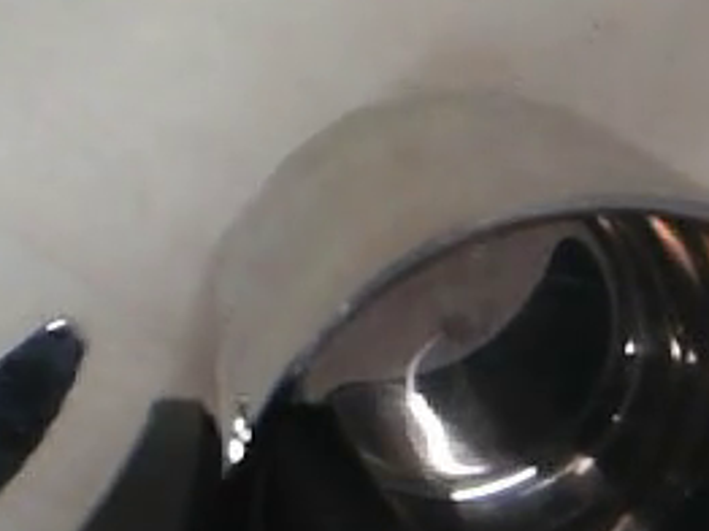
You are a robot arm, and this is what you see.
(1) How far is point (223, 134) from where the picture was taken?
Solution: 8.2 inches
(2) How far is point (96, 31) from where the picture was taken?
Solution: 8.1 inches
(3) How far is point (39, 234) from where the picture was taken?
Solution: 8.0 inches
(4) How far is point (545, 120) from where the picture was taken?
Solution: 8.5 inches
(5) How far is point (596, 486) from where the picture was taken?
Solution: 6.9 inches
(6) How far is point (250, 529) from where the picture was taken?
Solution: 4.6 inches
